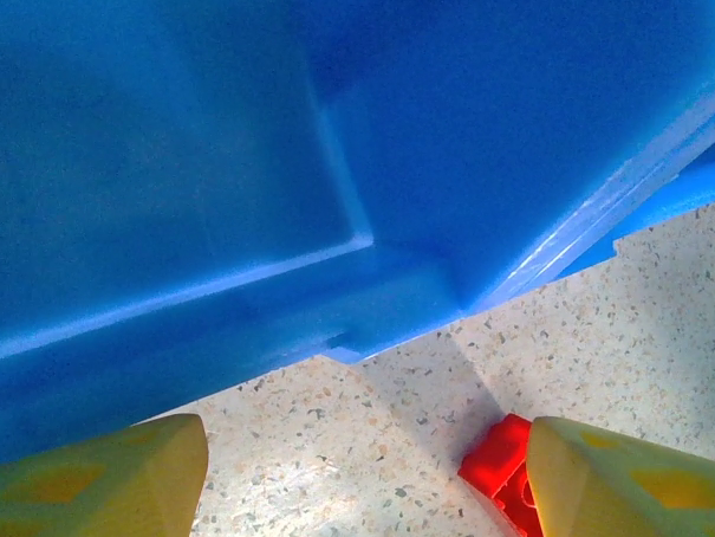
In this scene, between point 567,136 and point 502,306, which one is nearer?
point 567,136

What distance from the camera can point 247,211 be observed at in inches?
5.34

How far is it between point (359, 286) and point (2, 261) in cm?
9.1

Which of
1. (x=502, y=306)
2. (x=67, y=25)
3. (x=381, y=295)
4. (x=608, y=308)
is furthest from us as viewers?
(x=608, y=308)

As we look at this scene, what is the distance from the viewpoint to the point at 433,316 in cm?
10.0

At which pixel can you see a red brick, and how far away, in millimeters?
(501, 463), 157 millimeters

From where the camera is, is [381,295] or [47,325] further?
[47,325]

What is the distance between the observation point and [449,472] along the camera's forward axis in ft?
0.562

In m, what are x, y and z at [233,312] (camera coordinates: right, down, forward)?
(-0.024, 0.008, 0.087)

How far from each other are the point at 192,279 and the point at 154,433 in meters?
0.058

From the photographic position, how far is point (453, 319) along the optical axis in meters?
0.102

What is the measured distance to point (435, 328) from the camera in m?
0.101

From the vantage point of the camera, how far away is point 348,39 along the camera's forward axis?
4.54 inches

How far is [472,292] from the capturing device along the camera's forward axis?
0.311 ft

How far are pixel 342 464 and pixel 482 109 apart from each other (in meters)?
0.123

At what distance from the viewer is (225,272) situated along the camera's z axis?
0.438 ft

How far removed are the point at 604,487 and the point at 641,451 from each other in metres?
0.013

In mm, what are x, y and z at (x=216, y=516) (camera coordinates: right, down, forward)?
(-43, 76, 139)
